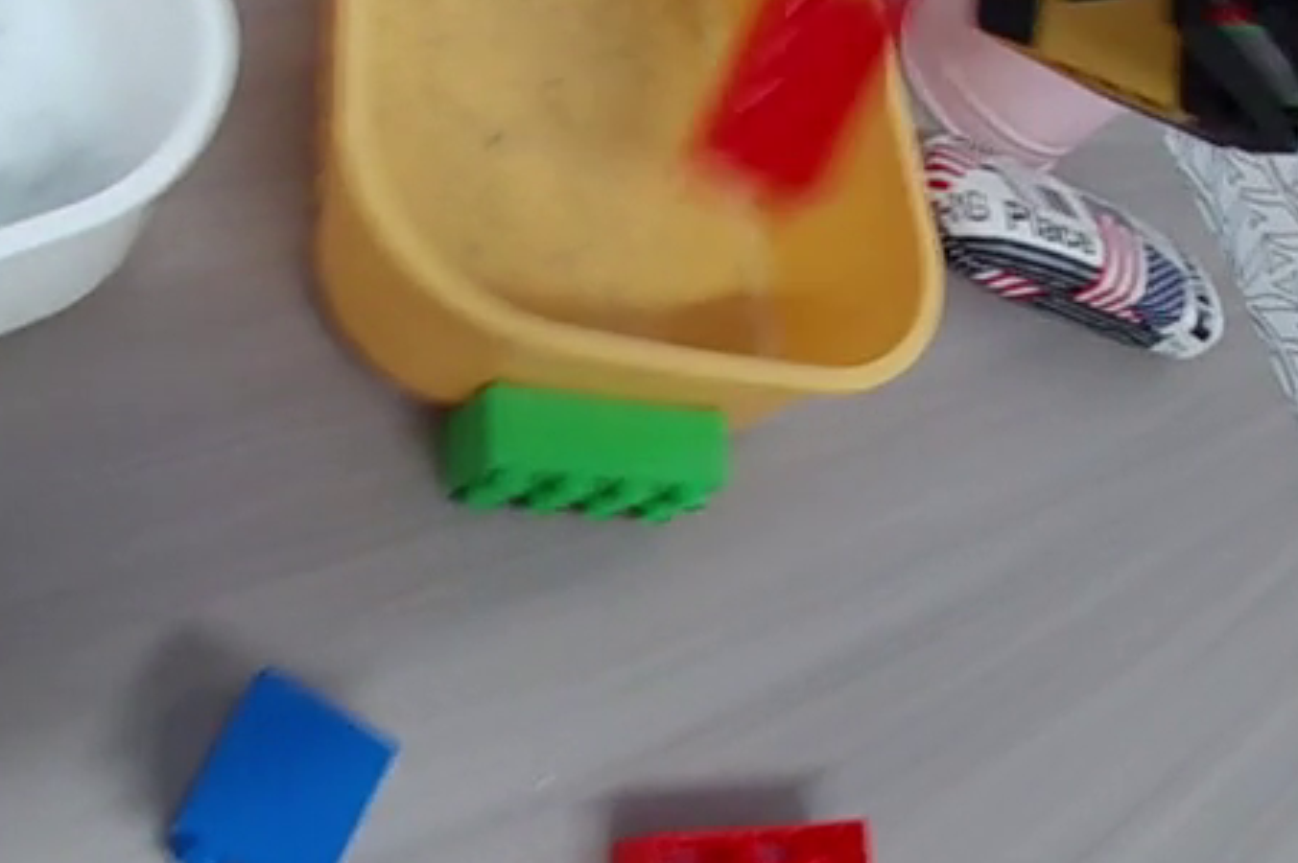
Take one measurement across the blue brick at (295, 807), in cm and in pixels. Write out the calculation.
Real size ~ 3.2 cm
Edges: (208, 759), (352, 839)
Size in pixels = sqrt((352 - 208)**2 + (839 - 759)**2) = 165 px
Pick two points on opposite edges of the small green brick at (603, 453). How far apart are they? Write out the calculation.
Real size ~ 6.9 cm
Edges: (444, 442), (725, 463)
Size in pixels = sqrt((725 - 444)**2 + (463 - 442)**2) = 282 px
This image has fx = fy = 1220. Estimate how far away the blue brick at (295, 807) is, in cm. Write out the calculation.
Depth = focal length * real size / size in pixels = 1220 * 3.2 / 165 = 23.7 cm
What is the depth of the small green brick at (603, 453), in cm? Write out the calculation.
Depth = focal length * real size / size in pixels = 1220 * 6.9 / 282 = 29.9 cm
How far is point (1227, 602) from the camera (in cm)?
45.6
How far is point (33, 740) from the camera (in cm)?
23.4
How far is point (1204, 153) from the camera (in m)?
0.566
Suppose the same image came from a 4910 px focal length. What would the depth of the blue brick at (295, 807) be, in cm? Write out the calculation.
Depth = focal length * real size / size in pixels = 4910 * 3.2 / 165 = 95.2 cm
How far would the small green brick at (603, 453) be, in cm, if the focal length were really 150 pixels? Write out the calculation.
Depth = focal length * real size / size in pixels = 150 * 6.9 / 282 = 3.7 cm
